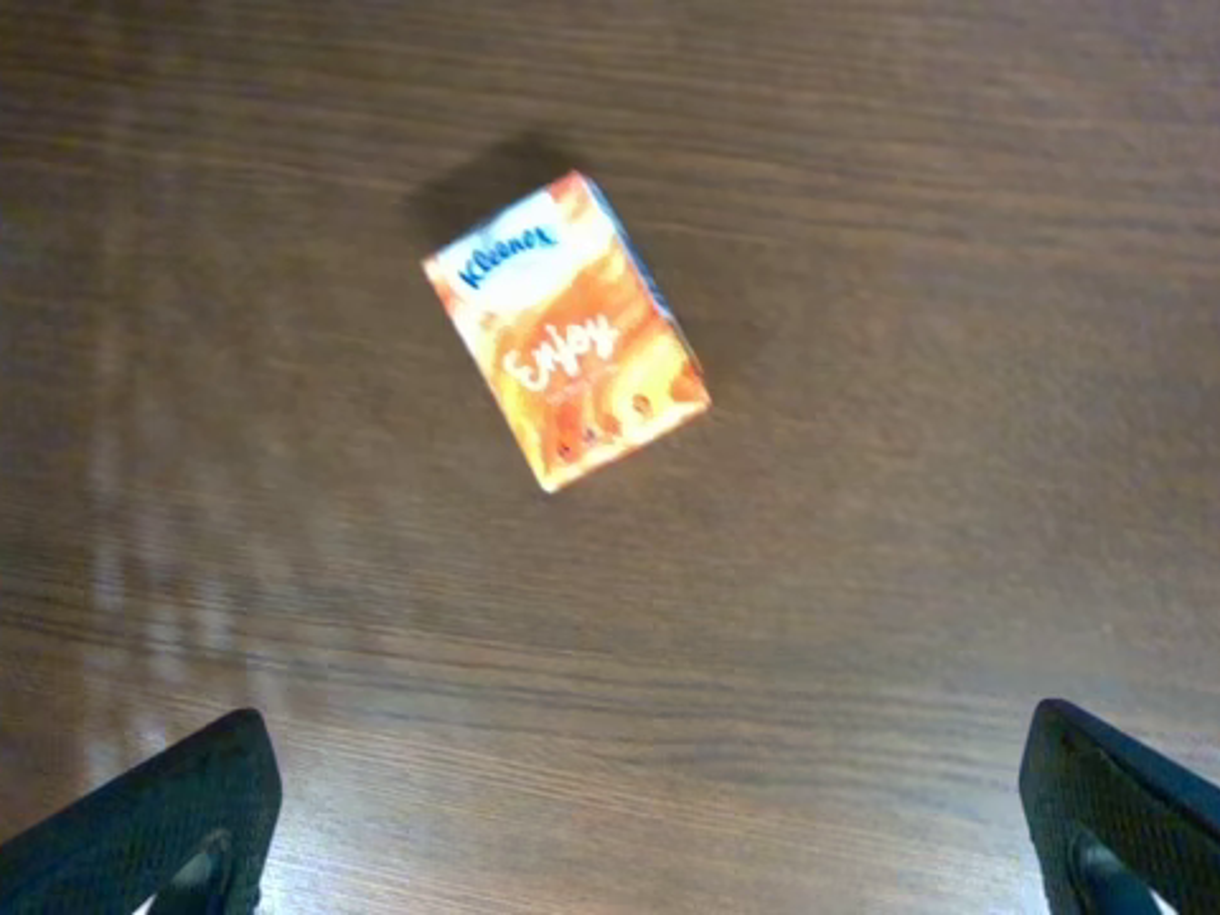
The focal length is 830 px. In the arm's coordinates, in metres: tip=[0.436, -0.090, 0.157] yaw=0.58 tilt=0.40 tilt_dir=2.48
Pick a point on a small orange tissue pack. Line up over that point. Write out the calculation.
Small orange tissue pack: at (570, 334)
Where the gripper would land: (723, 526)
Gap right in the picture: about -0.042 m
Gap up in the picture: about 0.057 m
Picture right, in the arm's axes = (cos(yaw), sin(yaw)) = (cos(0.58), sin(0.58)) = (0.836, 0.548)
Picture up, in the arm's axes = (-sin(yaw), cos(yaw)) = (-0.548, 0.836)
Move = gap right * picture right + gap up * picture up = -0.042 * (0.836, 0.548) + 0.057 * (-0.548, 0.836) = (-0.066, 0.025) m
Target = tip + move = (0.436, -0.090) + (-0.066, 0.025) = (0.370, -0.065) m
Length of the move = sqrt((-0.066)^2 + 0.025^2) = 0.071 m
Lined up before moving (within 0.02 m)? 0.071 >= 0.02, so no
